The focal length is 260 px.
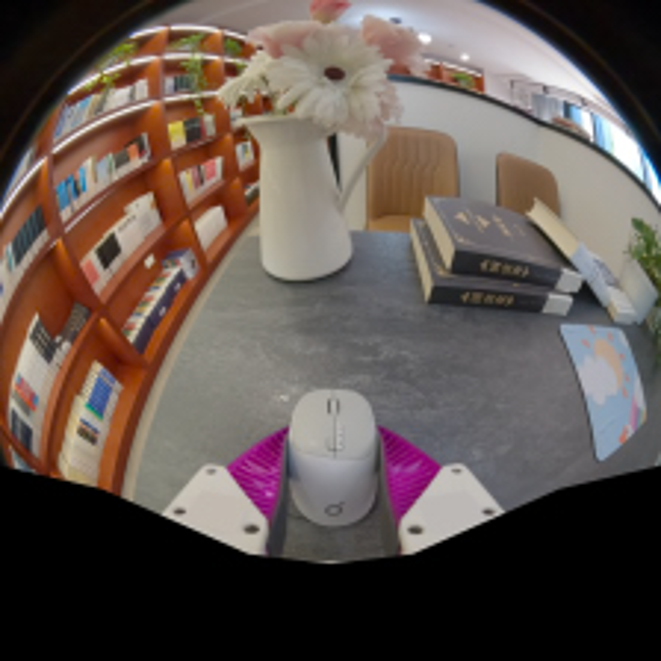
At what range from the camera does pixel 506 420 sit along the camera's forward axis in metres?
0.183

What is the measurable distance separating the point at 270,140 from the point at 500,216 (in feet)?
1.108

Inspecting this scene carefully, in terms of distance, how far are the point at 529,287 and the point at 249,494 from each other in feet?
1.142

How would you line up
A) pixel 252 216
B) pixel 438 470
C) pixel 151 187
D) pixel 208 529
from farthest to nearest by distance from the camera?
pixel 252 216
pixel 151 187
pixel 438 470
pixel 208 529

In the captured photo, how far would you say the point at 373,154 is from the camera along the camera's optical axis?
22.3 centimetres

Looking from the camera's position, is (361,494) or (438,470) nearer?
(438,470)

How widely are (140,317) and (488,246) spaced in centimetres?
158.3

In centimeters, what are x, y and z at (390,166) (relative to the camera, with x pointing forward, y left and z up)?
(92.7, -25.7, 70.0)

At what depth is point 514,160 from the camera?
0.599 metres

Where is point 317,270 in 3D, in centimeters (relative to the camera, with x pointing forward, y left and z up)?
(31.0, 1.7, 7.3)

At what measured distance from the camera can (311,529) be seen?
144mm

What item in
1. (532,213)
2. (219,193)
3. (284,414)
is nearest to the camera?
(284,414)

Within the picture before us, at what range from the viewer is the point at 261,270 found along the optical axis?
13.79 inches

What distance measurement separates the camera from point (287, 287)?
1.044ft

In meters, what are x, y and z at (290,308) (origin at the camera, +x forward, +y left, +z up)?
(0.293, 0.046, 0.025)

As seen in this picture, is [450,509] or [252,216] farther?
[252,216]

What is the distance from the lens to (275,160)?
22.9 centimetres

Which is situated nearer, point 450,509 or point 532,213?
point 450,509

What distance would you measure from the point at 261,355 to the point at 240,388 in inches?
1.58

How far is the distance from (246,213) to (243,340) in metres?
2.243

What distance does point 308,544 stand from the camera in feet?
0.445

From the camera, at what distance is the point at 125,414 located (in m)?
0.898

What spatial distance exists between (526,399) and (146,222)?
173.3 cm
